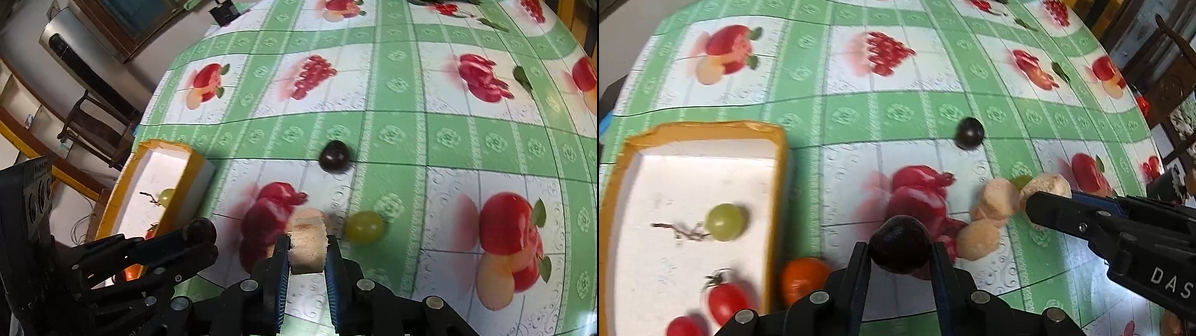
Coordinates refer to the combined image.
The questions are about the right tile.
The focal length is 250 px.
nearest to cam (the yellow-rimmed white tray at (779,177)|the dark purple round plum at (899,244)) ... dark purple round plum
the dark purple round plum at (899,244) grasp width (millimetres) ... 29
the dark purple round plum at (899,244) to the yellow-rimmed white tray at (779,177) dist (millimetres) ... 83
